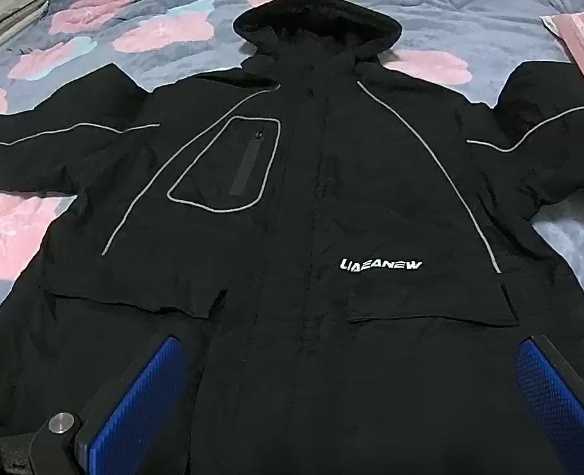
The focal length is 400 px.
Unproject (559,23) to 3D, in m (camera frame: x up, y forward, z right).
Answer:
(0.503, 0.662, 0.603)

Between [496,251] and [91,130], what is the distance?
1.658 ft

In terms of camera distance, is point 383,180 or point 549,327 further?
point 383,180

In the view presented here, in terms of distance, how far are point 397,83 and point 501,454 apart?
489 mm

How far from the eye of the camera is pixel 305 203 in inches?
15.78

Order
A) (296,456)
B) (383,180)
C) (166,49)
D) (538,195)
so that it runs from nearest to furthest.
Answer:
1. (296,456)
2. (538,195)
3. (383,180)
4. (166,49)

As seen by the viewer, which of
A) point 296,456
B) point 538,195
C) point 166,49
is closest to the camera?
point 296,456

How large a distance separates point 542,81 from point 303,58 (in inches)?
14.15

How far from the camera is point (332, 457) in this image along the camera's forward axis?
236 mm

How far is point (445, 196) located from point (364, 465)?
0.28m

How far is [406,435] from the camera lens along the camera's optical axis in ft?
0.78

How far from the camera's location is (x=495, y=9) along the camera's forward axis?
2.486 feet

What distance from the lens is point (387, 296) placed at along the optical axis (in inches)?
12.23

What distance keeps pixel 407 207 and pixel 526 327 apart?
6.70 inches

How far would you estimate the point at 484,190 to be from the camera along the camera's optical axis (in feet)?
1.28

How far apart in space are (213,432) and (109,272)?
0.597 feet

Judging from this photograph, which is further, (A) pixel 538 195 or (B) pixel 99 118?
(B) pixel 99 118

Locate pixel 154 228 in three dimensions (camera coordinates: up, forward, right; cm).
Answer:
(0.8, 38.8, -14.2)

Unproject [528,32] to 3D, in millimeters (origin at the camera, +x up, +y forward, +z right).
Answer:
(479, 703, 531)

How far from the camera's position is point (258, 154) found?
459 millimetres

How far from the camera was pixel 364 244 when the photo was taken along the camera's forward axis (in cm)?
35.8

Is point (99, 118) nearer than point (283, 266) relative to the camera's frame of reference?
No

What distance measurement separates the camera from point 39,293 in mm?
321
